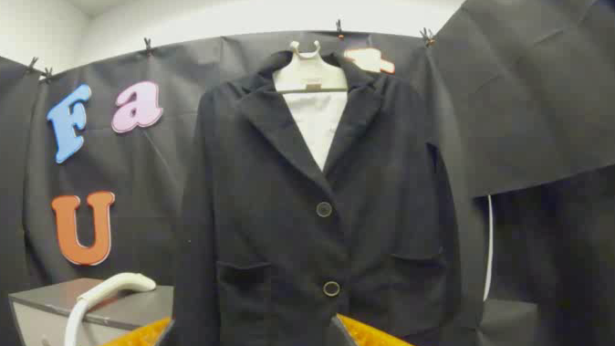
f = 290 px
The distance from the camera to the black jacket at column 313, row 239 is 40.8 cm.
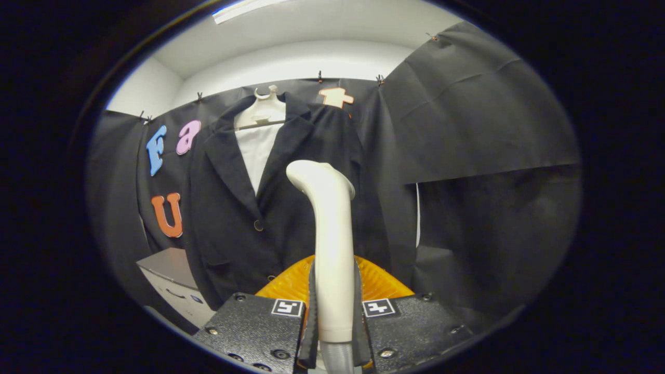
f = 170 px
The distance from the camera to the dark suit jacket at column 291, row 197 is 29.0 cm.
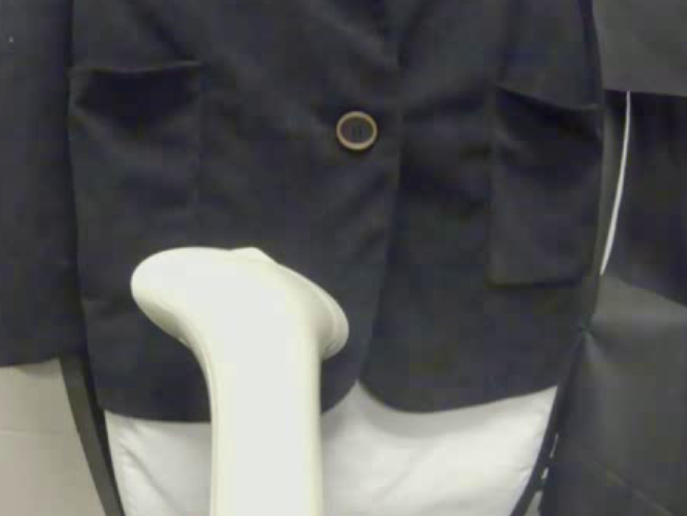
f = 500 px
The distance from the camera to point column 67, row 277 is 26.7 cm.
